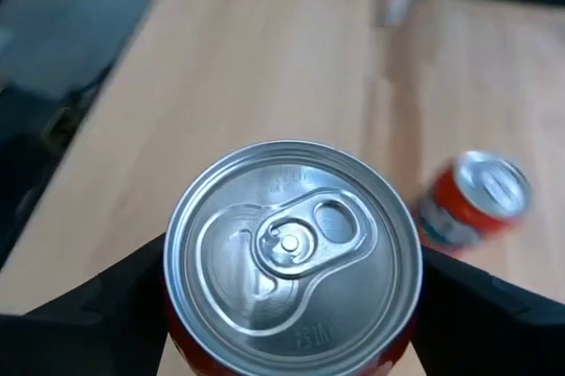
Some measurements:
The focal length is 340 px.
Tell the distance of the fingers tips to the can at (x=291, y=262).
Roughly 1.6 inches.
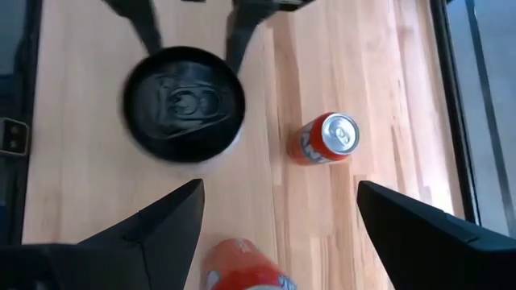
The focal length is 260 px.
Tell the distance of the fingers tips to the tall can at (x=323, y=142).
Roughly 9.0 inches.
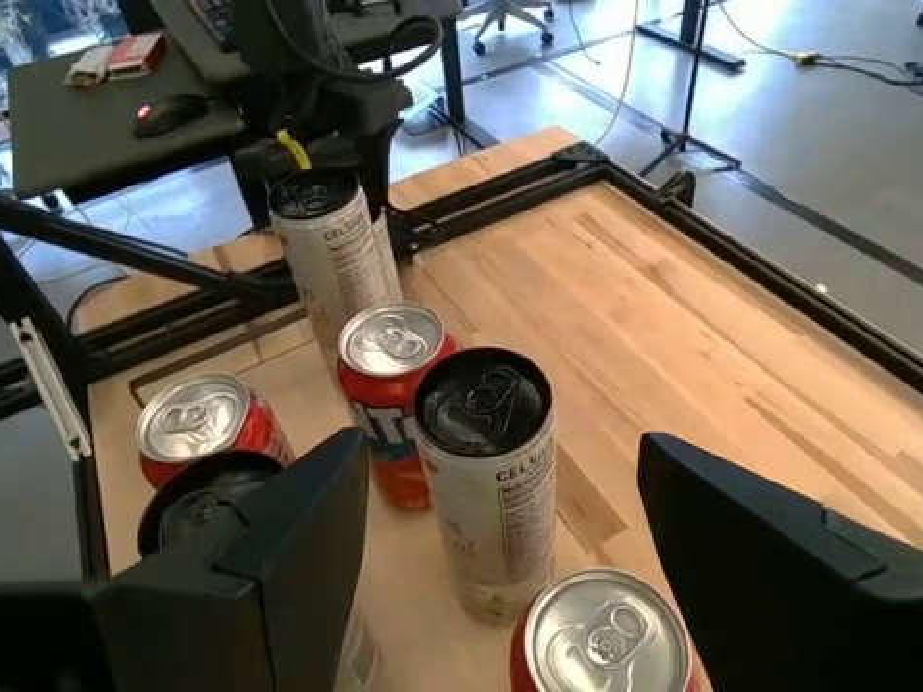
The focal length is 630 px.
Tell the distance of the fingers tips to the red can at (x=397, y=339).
Roughly 8.6 inches.
